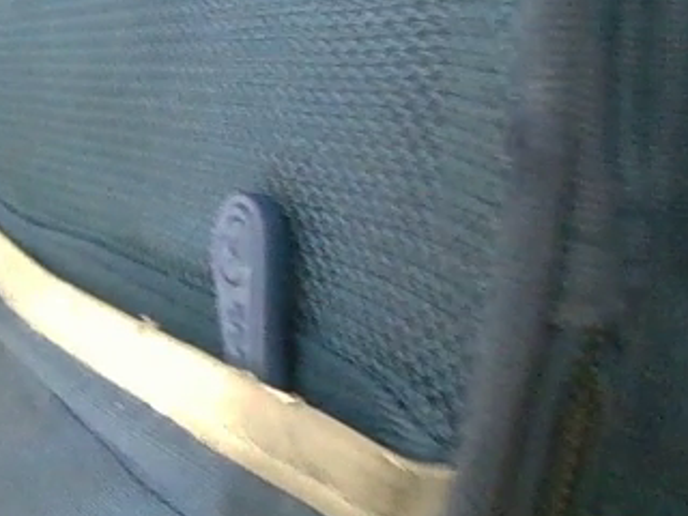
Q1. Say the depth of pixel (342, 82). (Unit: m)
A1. 0.09

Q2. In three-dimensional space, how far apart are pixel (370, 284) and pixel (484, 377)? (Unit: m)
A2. 0.02

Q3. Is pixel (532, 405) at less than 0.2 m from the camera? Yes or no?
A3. Yes.

